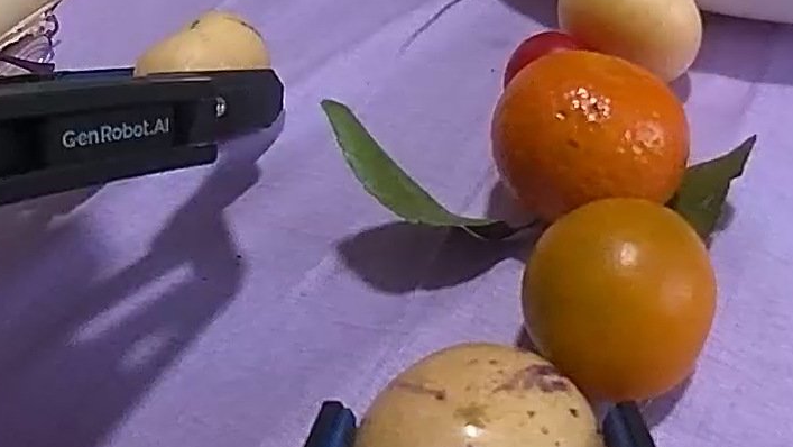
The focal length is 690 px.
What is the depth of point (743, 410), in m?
0.134
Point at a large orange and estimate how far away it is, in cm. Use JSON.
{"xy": [583, 127], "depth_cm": 14.7}
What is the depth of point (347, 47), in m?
0.249
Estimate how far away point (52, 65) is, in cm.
29.4
